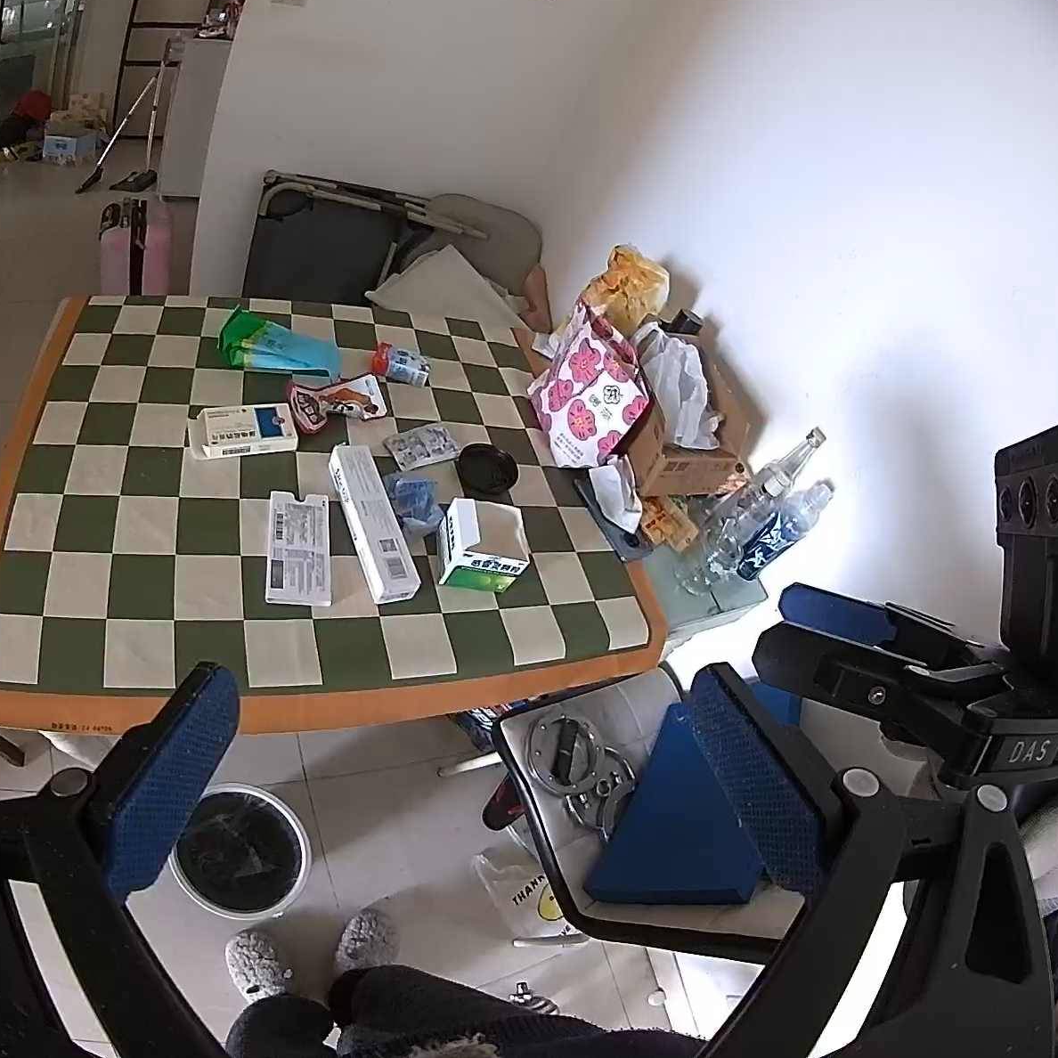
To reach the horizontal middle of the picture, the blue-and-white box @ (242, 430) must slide right.
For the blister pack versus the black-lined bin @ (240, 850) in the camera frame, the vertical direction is up.
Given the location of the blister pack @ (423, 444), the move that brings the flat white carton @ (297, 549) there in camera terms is 13 centimeters to the right, 14 centimeters up and 18 centimeters forward.
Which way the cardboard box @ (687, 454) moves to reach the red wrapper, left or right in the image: left.
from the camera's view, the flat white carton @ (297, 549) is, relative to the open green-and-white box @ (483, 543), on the left.
